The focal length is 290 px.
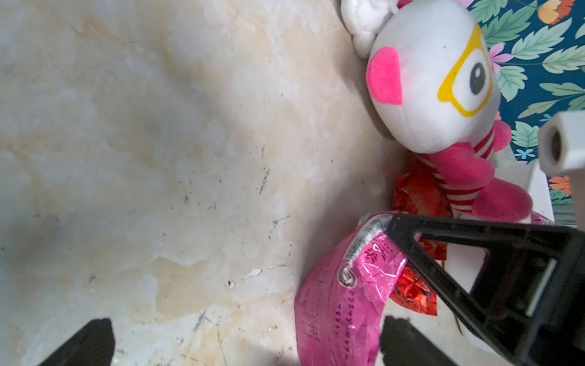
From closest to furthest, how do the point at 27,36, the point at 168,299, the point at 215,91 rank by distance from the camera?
the point at 27,36 → the point at 168,299 → the point at 215,91

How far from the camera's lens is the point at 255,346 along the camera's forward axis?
0.18 meters

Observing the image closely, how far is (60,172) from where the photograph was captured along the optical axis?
11.0cm

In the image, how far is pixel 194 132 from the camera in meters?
0.15

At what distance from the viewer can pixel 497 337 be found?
0.14 m

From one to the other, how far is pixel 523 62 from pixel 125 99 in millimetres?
612

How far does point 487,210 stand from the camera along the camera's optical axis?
0.28 meters

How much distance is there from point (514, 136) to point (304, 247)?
63.4 cm

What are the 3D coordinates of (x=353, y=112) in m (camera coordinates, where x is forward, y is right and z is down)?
(0.260, 0.051, -0.058)

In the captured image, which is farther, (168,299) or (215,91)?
(215,91)

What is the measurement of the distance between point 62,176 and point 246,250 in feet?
0.34

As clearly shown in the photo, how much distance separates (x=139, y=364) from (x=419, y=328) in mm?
287

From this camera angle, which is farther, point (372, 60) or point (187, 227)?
point (372, 60)

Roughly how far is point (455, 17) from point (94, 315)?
0.28 meters

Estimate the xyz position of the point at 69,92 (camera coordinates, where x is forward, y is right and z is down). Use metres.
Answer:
(0.113, -0.098, -0.037)

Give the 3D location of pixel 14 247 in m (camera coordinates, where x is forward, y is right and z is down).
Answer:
(0.099, -0.108, 0.024)

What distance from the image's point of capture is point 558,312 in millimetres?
141

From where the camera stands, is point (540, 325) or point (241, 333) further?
point (241, 333)

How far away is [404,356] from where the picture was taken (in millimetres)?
95

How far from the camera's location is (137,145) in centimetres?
13.2

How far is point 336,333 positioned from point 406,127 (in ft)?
0.47

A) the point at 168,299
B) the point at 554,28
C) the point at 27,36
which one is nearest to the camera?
the point at 27,36

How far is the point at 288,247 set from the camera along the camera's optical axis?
0.20 meters
